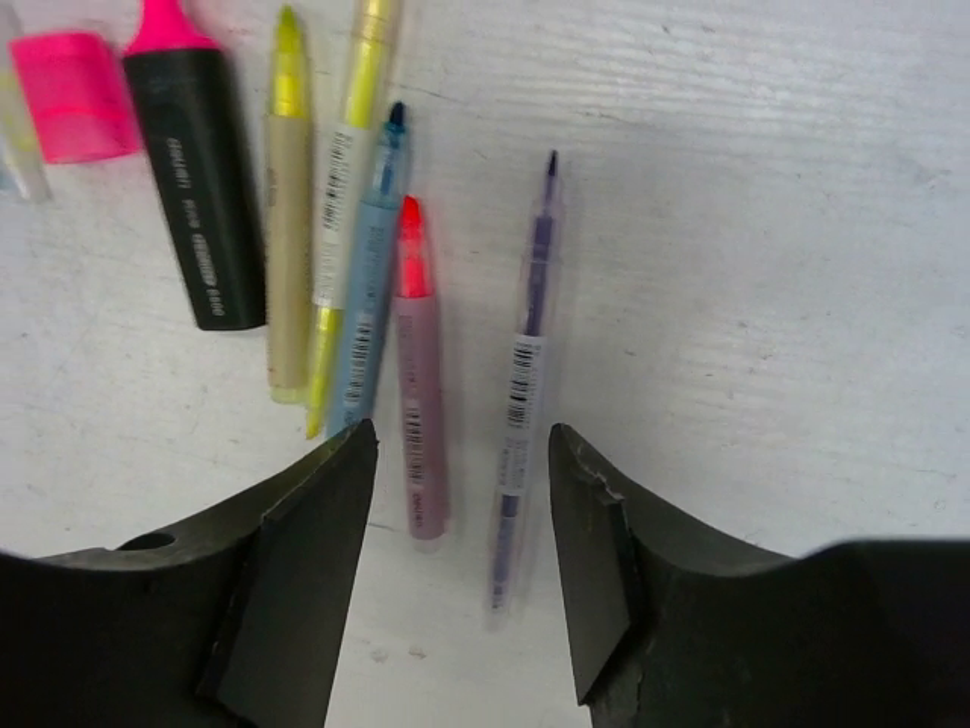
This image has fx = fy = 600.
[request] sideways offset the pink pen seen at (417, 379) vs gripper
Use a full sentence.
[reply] The left/right displacement of the pink pen seen at (417, 379) relative to the tool tip is 0.5 inches to the left.
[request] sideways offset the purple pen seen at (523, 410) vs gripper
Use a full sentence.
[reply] The left/right displacement of the purple pen seen at (523, 410) relative to the tool tip is 0.7 inches to the right.
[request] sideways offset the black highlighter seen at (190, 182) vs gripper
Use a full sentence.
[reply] The left/right displacement of the black highlighter seen at (190, 182) relative to the tool tip is 2.9 inches to the left.
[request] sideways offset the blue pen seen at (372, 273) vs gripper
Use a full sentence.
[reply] The left/right displacement of the blue pen seen at (372, 273) relative to the tool tip is 1.0 inches to the left.
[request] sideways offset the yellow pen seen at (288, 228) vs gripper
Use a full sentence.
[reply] The left/right displacement of the yellow pen seen at (288, 228) relative to the tool tip is 1.9 inches to the left.
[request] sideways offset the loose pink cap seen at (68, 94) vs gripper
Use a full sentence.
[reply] The left/right displacement of the loose pink cap seen at (68, 94) relative to the tool tip is 4.1 inches to the left.
